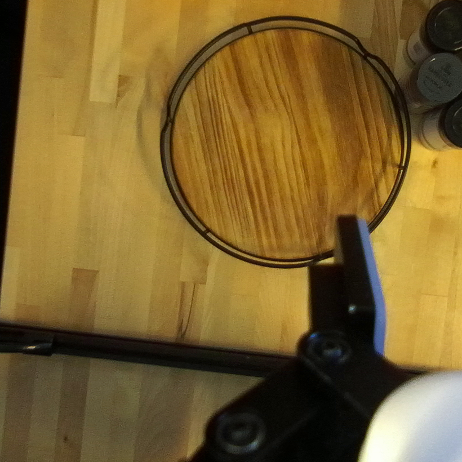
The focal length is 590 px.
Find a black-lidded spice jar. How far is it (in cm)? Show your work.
Position in the image: (459, 123)
Edge pixels: (454, 101), (457, 148)
Apparent size = sqrt((457 - 454)**2 + (148 - 101)**2) = 47 px
True size ~ 4.0 cm
Depth = focal length * true size / apparent size = 590 * 4.0 / 47 = 50.2 cm
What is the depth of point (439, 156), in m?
0.609
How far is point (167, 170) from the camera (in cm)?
58.2
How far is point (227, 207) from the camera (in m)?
0.591
